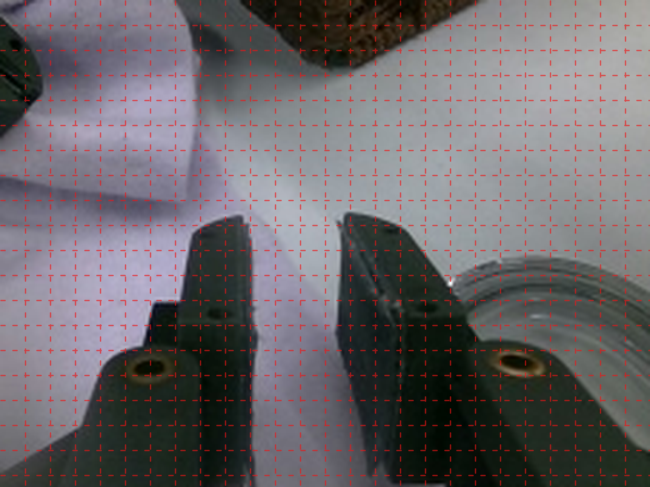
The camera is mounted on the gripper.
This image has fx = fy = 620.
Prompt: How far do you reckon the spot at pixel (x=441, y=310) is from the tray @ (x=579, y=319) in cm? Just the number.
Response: 7

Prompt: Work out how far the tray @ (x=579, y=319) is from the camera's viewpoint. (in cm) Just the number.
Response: 13

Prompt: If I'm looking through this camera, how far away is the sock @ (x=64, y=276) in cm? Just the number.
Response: 14

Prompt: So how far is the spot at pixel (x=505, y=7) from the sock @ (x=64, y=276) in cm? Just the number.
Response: 15

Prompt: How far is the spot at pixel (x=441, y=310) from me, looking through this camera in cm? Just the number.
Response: 8

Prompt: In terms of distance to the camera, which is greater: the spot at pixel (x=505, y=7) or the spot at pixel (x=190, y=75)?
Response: spot at pixel (x=505, y=7)

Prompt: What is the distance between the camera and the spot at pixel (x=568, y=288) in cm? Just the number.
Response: 14

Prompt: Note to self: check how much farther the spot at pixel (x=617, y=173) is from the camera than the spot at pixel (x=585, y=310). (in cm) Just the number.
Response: 2

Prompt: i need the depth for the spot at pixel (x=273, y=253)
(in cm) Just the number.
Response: 15

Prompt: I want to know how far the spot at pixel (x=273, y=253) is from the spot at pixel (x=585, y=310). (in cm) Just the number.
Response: 7

